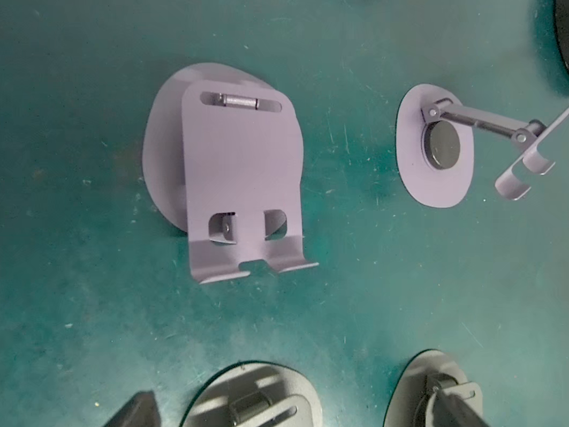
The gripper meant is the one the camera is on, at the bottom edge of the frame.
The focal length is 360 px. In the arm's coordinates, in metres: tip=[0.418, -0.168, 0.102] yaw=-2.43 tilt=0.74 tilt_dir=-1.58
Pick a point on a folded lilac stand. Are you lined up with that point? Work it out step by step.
Folded lilac stand: pixel (236, 174)
Going straight down, the gripper lands at: (200, 336)
Gap right in the image ≈ 0.010 m
Gap up in the image ≈ 0.072 m
Image right, in the arm's axes = (cos(yaw), sin(yaw)) = (cos(-2.43), sin(-2.43)) = (-0.757, -0.653)
Image up, in the arm's axes = (-sin(yaw), cos(yaw)) = (0.653, -0.757)
Move = gap right × image right + gap up × image up = 0.010 × (-0.757, -0.653) + 0.072 × (0.653, -0.757) = (0.039, -0.061) m
Goal = tip + move = (0.418, -0.168) + (0.039, -0.061) = (0.457, -0.229) m
Length of the move = √(0.039² + (-0.061)²) = 0.072 m
Lined up (within 0.02 m)? 0.072 ≥ 0.02, so no
